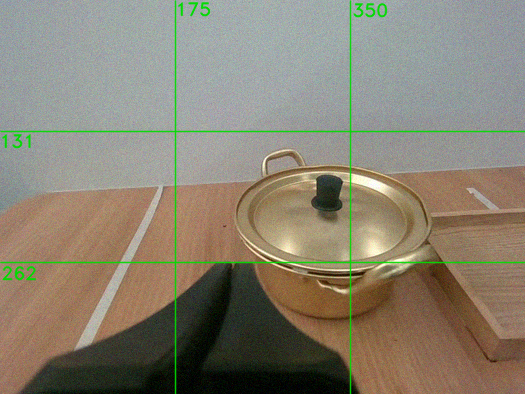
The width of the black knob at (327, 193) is 0.020 meters.
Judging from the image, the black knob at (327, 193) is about 0.033 meters long.
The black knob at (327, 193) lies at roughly 0.273 meters from the camera.
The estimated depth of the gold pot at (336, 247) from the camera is 0.244 meters.
